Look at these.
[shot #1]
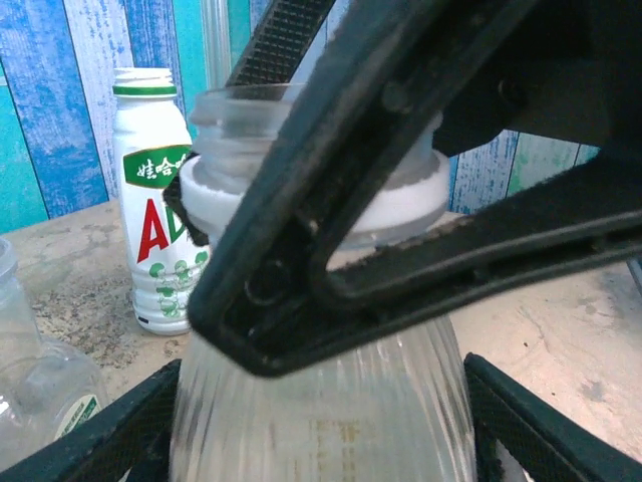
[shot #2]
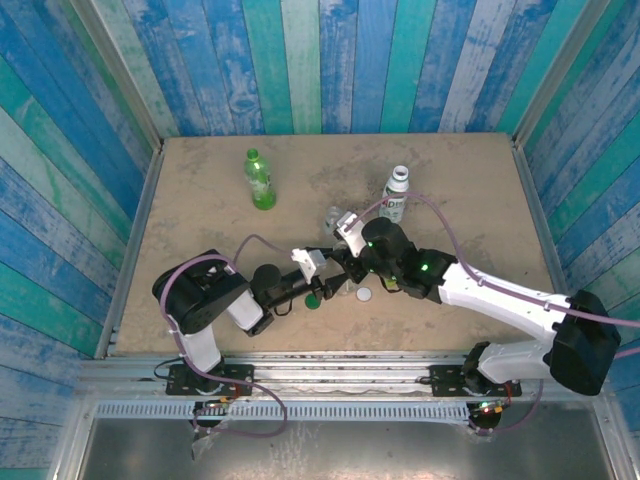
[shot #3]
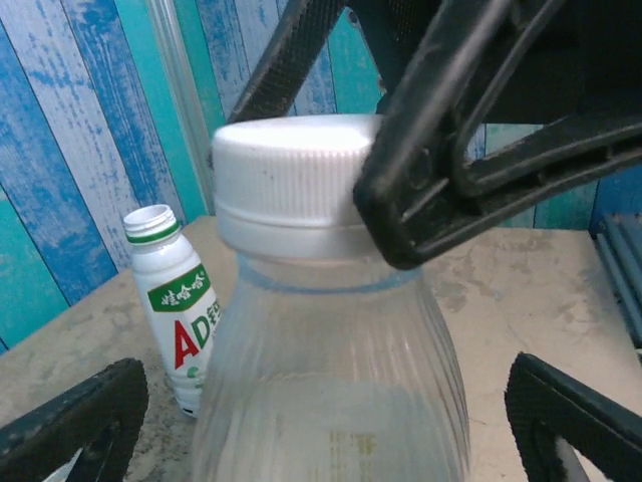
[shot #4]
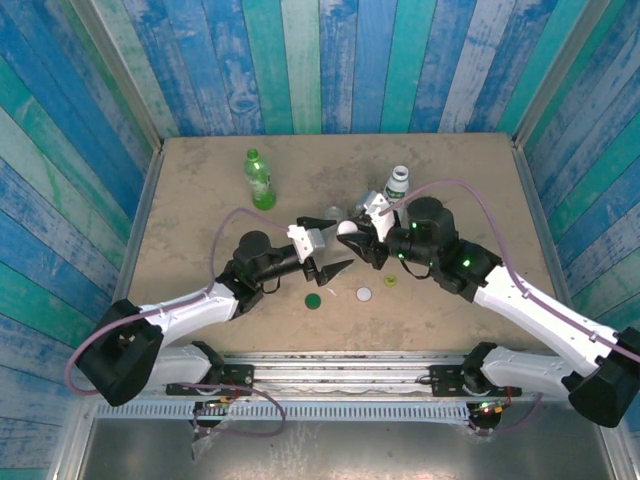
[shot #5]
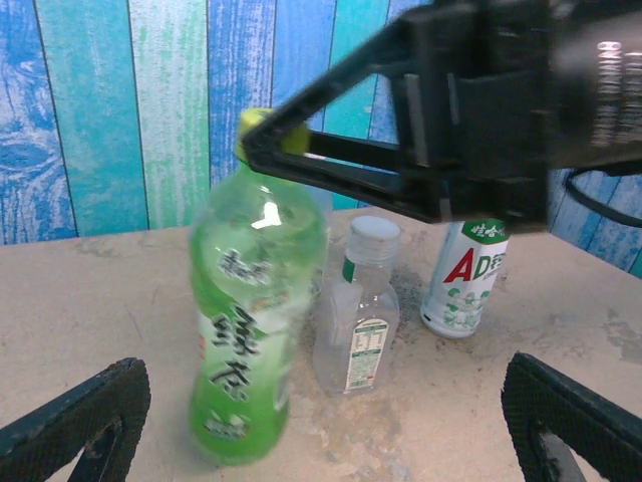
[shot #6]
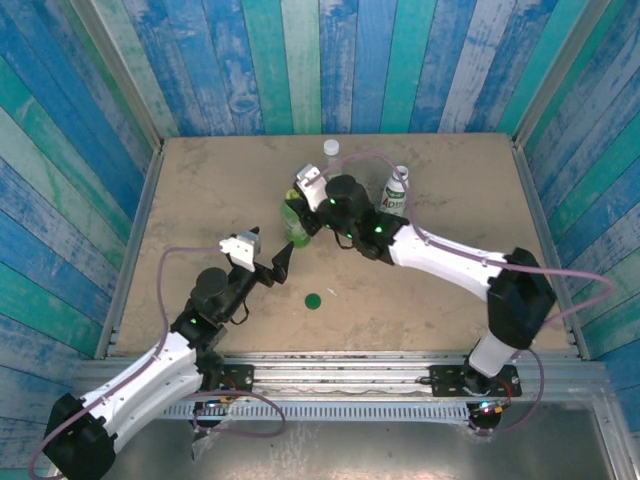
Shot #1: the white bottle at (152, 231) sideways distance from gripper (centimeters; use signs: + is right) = -12.4
